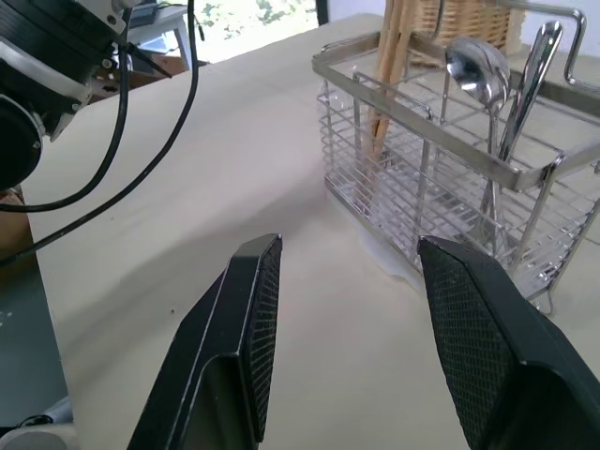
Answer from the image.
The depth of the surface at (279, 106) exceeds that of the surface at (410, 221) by 24.2cm.
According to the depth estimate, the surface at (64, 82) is 21.6cm from the camera.
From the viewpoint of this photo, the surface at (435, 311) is 9.0cm away.
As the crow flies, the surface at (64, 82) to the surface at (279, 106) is 35.9cm.
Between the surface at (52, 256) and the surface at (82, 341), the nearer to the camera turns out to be the surface at (82, 341).
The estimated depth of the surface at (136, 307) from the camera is 30.5cm.
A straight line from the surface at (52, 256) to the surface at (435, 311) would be 38.8cm long.
